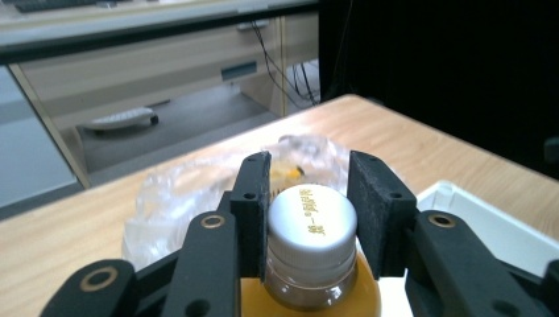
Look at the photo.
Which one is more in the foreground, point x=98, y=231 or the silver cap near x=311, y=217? the silver cap near x=311, y=217
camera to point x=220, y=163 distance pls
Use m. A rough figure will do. 0.39 m
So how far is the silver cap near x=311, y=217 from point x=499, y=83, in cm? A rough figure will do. 135 cm
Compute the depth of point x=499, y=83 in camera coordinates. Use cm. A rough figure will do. 110 cm
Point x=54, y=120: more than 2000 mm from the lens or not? no
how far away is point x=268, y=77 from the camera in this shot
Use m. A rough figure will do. 1.80 m
